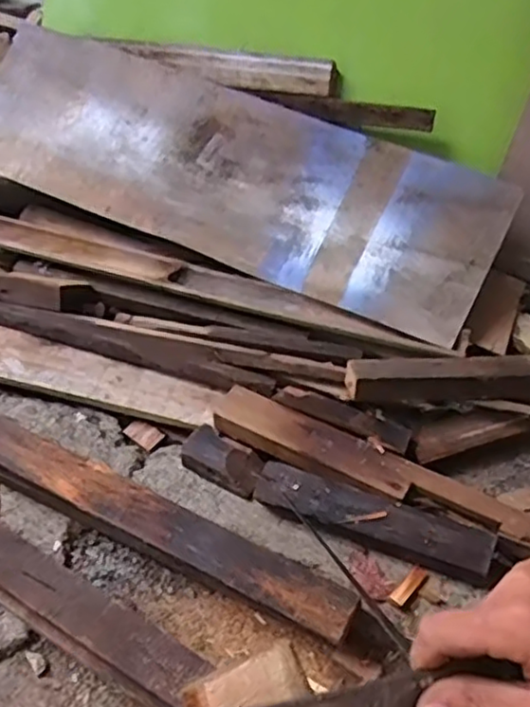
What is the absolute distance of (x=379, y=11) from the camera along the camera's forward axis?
50.33 inches

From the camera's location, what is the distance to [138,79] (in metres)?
1.221

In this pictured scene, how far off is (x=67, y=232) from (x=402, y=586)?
31.71 inches

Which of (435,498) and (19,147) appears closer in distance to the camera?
(435,498)

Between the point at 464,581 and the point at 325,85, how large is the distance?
0.827 meters

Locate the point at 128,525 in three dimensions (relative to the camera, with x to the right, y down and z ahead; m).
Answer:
(-0.167, 0.210, 0.820)

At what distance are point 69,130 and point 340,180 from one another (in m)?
0.471

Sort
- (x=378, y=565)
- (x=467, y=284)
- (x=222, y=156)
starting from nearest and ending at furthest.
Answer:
(x=378, y=565) → (x=467, y=284) → (x=222, y=156)

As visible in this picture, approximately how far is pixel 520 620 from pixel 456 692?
0.166 feet

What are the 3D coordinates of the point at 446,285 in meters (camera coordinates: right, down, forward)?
(0.269, -0.098, 1.028)

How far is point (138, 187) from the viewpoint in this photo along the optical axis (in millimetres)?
1165

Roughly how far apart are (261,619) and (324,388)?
34.3 cm

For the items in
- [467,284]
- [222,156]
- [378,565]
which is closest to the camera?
[378,565]

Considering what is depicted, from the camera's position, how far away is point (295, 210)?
1106mm

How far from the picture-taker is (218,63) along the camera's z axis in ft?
4.080

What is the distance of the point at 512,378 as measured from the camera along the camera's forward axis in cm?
91.7

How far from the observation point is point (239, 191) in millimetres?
1140

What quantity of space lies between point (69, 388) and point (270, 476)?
1.132ft

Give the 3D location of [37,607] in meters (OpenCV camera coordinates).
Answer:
(-0.262, 0.293, 0.765)

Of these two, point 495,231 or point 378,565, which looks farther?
point 495,231

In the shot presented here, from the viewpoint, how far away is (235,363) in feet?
3.357

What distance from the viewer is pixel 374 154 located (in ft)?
3.618

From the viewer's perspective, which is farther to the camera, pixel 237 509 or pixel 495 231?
pixel 495 231
